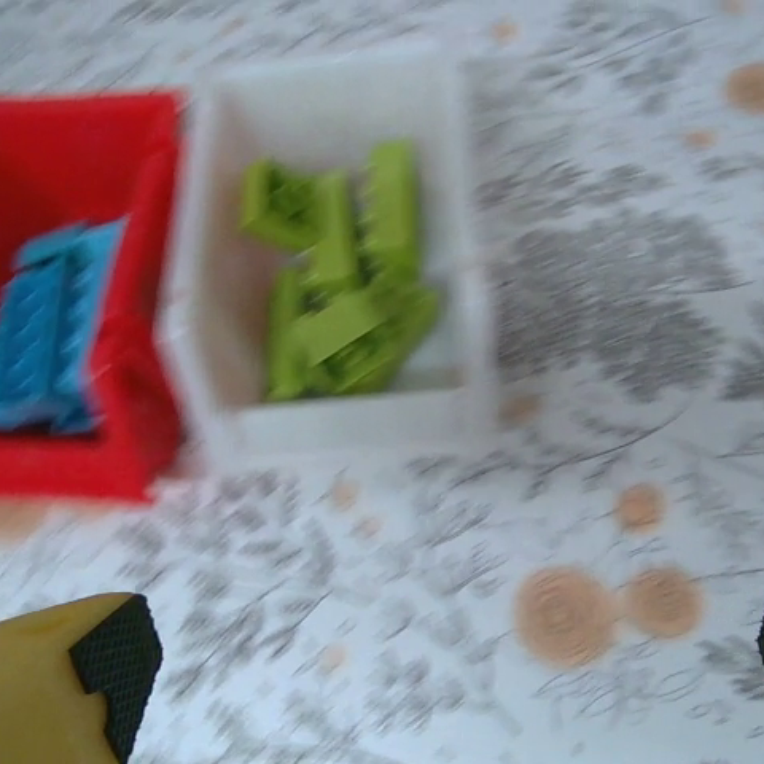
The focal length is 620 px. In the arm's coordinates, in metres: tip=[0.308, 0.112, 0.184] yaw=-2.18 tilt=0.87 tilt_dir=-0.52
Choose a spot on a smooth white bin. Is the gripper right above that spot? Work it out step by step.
Smooth white bin: at (314, 112)
Spot straight below the gripper: (502, 646)
Error right in the picture ~ -0.078 m
Error up in the picture ~ 0.238 m
Picture right, in the arm's axes = (cos(yaw), sin(yaw)) = (cos(-2.18), sin(-2.18)) = (-0.572, -0.820)
Picture up, in the arm's axes = (-sin(yaw), cos(yaw)) = (0.820, -0.572)
Move = error right * picture right + error up * picture up = -0.078 * (-0.572, -0.820) + 0.238 * (0.820, -0.572) = (0.240, -0.072) m
New position = tip + move = (0.308, 0.112) + (0.240, -0.072) = (0.548, 0.040) m
Distance to move = sqrt(0.240**2 + (-0.072)**2) = 0.251 m
Lined up (within 0.02 m)? 0.251 >= 0.02, so no
